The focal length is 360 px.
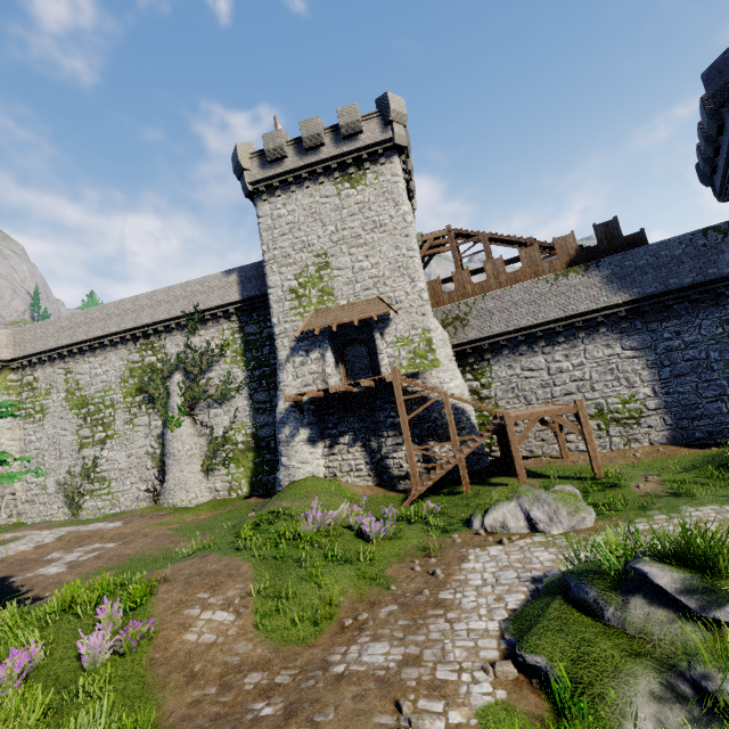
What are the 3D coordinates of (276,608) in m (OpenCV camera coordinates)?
(-2.03, 5.62, 8.38)

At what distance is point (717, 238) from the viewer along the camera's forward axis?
57.0 feet

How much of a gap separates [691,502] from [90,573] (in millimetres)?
21784

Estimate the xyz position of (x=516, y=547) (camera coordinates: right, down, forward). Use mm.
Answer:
(4345, 5223, 10414)

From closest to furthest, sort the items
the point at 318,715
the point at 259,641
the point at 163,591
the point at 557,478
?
the point at 318,715 < the point at 259,641 < the point at 163,591 < the point at 557,478

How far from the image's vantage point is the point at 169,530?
66.5 feet

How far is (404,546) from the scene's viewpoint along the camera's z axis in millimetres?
11758

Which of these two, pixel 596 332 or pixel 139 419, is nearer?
pixel 596 332

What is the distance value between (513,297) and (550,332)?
286 cm

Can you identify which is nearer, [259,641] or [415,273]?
[259,641]

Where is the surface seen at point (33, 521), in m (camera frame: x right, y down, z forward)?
(-25.89, 12.25, 28.52)

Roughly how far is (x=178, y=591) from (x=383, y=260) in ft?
60.8

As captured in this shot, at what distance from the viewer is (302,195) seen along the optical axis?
931 inches

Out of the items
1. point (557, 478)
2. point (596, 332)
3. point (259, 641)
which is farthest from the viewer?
point (596, 332)

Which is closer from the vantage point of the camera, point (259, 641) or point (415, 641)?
point (415, 641)

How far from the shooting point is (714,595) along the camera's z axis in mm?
4992

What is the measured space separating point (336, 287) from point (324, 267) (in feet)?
5.27

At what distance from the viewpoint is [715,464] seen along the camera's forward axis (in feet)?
46.5

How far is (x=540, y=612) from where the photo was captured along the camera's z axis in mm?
6523

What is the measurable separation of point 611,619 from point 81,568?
19.1 meters

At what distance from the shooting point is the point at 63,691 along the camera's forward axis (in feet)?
21.2

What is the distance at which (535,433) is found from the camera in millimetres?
20781

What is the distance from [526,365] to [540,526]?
1191 centimetres
